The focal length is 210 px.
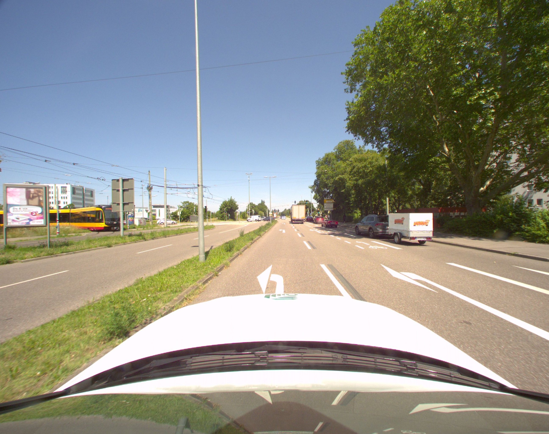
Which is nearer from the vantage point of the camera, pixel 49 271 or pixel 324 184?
pixel 49 271

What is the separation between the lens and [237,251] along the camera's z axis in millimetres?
8350

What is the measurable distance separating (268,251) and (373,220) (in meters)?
8.69

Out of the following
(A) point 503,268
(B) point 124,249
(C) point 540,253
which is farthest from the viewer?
(B) point 124,249

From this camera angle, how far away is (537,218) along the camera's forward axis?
10.4 m

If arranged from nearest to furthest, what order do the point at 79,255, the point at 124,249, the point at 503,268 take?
1. the point at 503,268
2. the point at 79,255
3. the point at 124,249

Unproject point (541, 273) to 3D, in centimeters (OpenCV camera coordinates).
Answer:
(679, 148, 530)

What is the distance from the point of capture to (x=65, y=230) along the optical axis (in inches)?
900

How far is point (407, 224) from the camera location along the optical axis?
34.9 ft

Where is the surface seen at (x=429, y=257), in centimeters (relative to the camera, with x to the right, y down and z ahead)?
(546, 149, 745)

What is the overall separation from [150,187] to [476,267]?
47067 mm

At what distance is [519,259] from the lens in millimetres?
6985

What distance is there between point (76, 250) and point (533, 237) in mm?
22762

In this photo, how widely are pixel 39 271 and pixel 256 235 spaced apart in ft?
32.4

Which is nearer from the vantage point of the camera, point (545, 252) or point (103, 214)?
point (545, 252)

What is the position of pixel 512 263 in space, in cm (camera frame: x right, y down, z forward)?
(741, 148, 649)

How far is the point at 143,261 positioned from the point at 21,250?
7214 mm

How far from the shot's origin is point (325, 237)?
15.0 meters

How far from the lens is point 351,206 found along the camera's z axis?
42.2 meters

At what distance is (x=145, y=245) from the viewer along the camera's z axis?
500 inches

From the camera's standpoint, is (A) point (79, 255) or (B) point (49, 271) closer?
(B) point (49, 271)

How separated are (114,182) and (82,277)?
41.9ft

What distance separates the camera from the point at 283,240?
12948 millimetres
